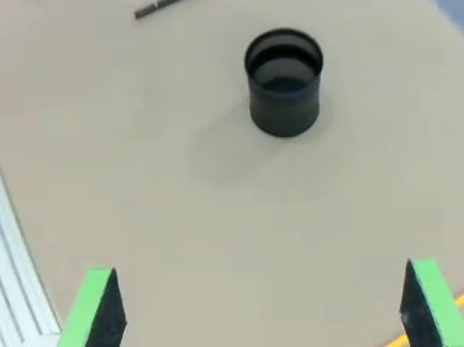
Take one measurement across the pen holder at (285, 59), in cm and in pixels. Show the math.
Physical size ≈ 12.2 cm
Edges: (283, 28), (283, 136)
Size in pixels = 136 − 28 = 108 px
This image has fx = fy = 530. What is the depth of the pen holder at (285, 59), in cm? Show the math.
Depth = focal length × physical size / size in pixels = 530 × 12.2 / 108 = 59.9 cm
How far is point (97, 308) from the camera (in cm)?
12.0
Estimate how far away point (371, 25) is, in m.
0.68
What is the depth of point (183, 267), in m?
0.55
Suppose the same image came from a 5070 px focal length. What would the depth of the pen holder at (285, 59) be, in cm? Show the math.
Depth = focal length × physical size / size in pixels = 5070 × 12.2 / 108 = 572.7 cm
